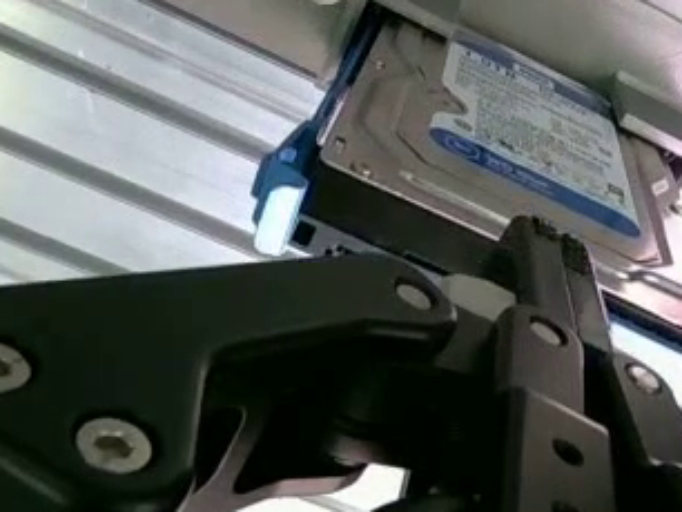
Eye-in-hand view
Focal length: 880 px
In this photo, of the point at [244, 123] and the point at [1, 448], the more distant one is the point at [244, 123].
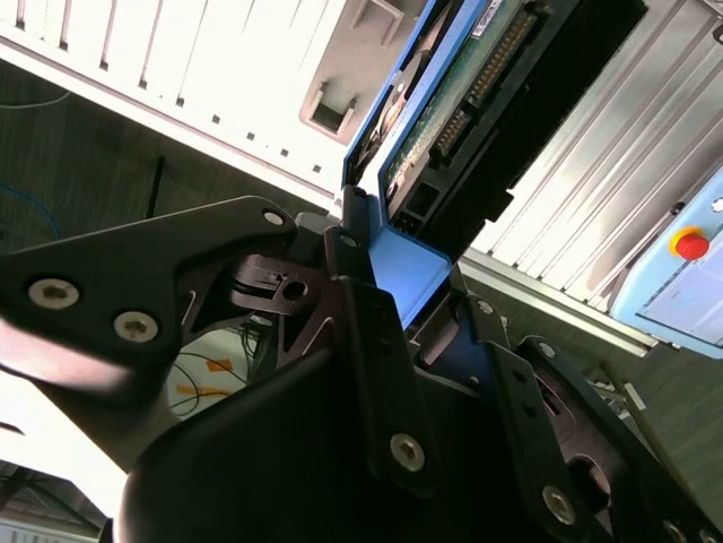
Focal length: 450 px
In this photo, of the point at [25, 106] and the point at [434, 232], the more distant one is the point at [25, 106].
